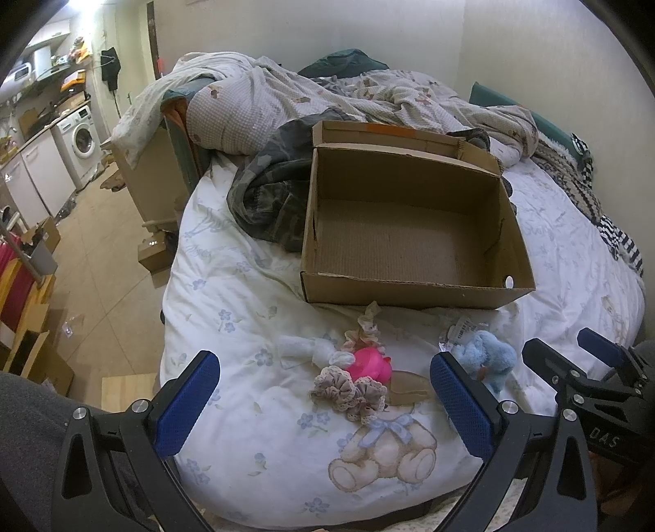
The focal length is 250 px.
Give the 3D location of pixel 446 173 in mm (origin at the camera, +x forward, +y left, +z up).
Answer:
(312, -175, 152)

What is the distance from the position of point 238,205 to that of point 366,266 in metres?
0.210

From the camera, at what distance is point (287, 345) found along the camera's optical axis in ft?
0.855

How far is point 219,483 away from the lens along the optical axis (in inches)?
6.88

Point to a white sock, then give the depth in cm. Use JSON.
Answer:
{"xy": [311, 350], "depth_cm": 25.4}

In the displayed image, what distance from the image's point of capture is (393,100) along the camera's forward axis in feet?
1.974

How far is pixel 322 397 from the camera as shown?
24.1 cm

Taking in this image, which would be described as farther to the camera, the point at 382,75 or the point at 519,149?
the point at 382,75

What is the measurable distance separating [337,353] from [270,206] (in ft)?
0.775

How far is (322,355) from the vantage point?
0.250m

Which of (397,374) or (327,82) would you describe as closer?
(397,374)

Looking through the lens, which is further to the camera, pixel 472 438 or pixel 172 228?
pixel 172 228

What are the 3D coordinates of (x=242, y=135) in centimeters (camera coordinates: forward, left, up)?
(46.4, 17.7, 31.0)

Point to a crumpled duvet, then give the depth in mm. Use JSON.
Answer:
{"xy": [286, 98], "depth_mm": 526}

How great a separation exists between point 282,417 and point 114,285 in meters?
1.174

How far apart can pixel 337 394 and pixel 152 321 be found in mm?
896

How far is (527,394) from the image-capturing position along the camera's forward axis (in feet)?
0.726

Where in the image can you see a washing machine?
[82,138]

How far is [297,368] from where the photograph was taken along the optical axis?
26.3 centimetres

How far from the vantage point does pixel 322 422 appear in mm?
225

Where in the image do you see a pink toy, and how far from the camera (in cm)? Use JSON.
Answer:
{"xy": [368, 364], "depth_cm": 23.4}
